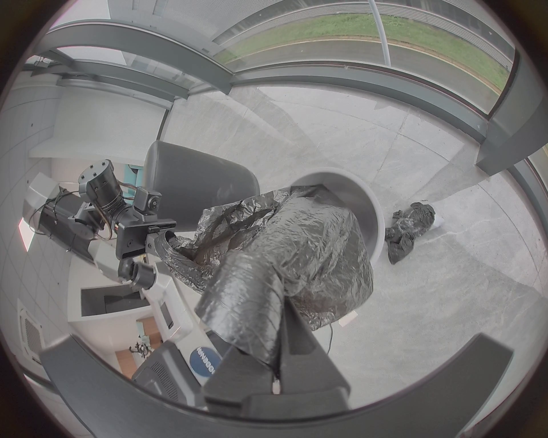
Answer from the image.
**Question:** Tell me the distance from the viewpoint to the spot at pixel (353, 312). No need to be exact. Say it as you would aloud.
**Answer:** Four hundred twenty millimetres

**Question:** Measured from the camera, is the spot at pixel (382, 242) farther than the spot at pixel (157, 264)? True or false?
**Answer:** False

**Question:** Which is at a greater distance from the camera, the spot at pixel (374, 253) or the spot at pixel (177, 293)?
**Answer:** The spot at pixel (177, 293)

